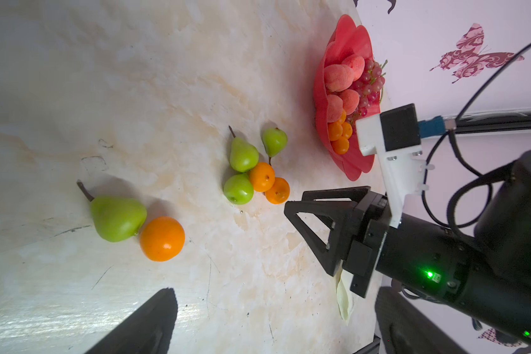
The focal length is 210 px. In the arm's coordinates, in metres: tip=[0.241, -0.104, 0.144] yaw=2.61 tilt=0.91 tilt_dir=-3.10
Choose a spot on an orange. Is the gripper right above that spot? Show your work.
Orange: at (162, 236)
Going straight down, the gripper lands at: (172, 248)
Error right in the picture ≈ -0.007 m
Error up in the picture ≈ 0.011 m
Picture right, in the arm's axes = (cos(yaw), sin(yaw)) = (cos(2.61), sin(2.61)) = (-0.862, 0.507)
Picture up, in the arm's axes = (-sin(yaw), cos(yaw)) = (-0.507, -0.862)
Move = error right · picture right + error up · picture up = -0.007 · (-0.862, 0.507) + 0.011 · (-0.507, -0.862) = (0.000, -0.013) m
Goal = tip + move = (0.241, -0.104) + (0.000, -0.013) = (0.241, -0.117) m
Length of the move = √(0.000² + (-0.013)²) = 0.013 m
Lined up (within 0.02 m)? 0.013 < 0.02, so yes
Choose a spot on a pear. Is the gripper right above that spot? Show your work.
Pear: at (118, 213)
Going straight down, the gripper lands at: (172, 248)
Error right in the picture ≈ -0.035 m
Error up in the picture ≈ 0.029 m
Picture right, in the arm's axes = (cos(yaw), sin(yaw)) = (cos(2.61), sin(2.61)) = (-0.862, 0.507)
Picture up, in the arm's axes = (-sin(yaw), cos(yaw)) = (-0.507, -0.862)
Move = error right · picture right + error up · picture up = -0.035 · (-0.862, 0.507) + 0.029 · (-0.507, -0.862) = (0.015, -0.043) m
Goal = tip + move = (0.241, -0.104) + (0.015, -0.043) = (0.256, -0.147) m
Length of the move = √(0.015² + (-0.043)²) = 0.046 m
Lined up (within 0.02 m)? 0.046 ≥ 0.02, so no
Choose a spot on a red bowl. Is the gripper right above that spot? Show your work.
Red bowl: at (350, 40)
Going straight down, the gripper lands at: (172, 248)
Error right in the picture ≈ 0.300 m
Error up in the picture ≈ 0.274 m
Picture right, in the arm's axes = (cos(yaw), sin(yaw)) = (cos(2.61), sin(2.61)) = (-0.862, 0.507)
Picture up, in the arm's axes = (-sin(yaw), cos(yaw)) = (-0.507, -0.862)
Move = error right · picture right + error up · picture up = 0.300 · (-0.862, 0.507) + 0.274 · (-0.507, -0.862) = (-0.398, -0.084) m
Goal = tip + move = (0.241, -0.104) + (-0.398, -0.084) = (-0.157, -0.188) m
Length of the move = √((-0.398)² + (-0.084)²) = 0.407 m
Lined up (within 0.02 m)? 0.407 ≥ 0.02, so no
